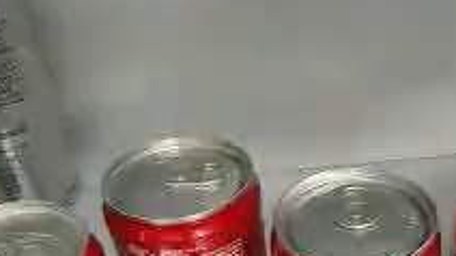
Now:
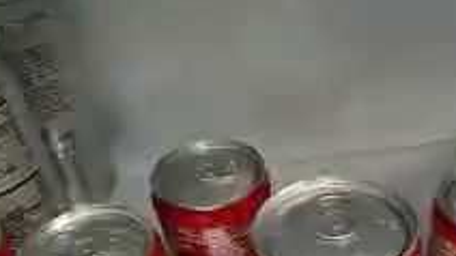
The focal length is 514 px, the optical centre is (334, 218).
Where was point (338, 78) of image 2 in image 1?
[339, 79]
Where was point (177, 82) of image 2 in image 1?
[155, 78]
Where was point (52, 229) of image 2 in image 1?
out of view
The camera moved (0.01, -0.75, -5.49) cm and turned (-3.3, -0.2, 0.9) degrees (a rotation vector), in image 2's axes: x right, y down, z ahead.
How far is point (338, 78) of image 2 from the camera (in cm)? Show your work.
In image 1: (339, 79)
Lens distortion: small
With the camera's turn undone = (339, 79) rotated by (3.3, 0.2, -0.9) degrees = (338, 47)
Shift in y = 47 − 78 = -31 px
Pixels from centre = 47 − 218 = -171 px
Depth = (focal length × move down − pixels from centre × move ahead) / shift = (514 × (-0.75) − (-171) × (-5.49)) / (-31) = (-385.5 − 938.79) / (-31) = -1324.29 / (-31) = 42.7 cm
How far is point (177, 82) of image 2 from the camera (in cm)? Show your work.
In image 1: (155, 78)
Lens distortion: small
With the camera's turn undone = (155, 78) rotated by (3.3, 0.2, -0.9) degrees = (151, 49)
Shift in y = 49 − 82 = -33 px
Pixels from centre = 49 − 218 = -169 px
Depth = (focal length × move down − pixels from centre × move ahead) / shift = (514 × (-0.75) − (-169) × (-5.49)) / (-33) = (-385.5 − 927.81) / (-33) = -1313.31 / (-33) = 39.8 cm
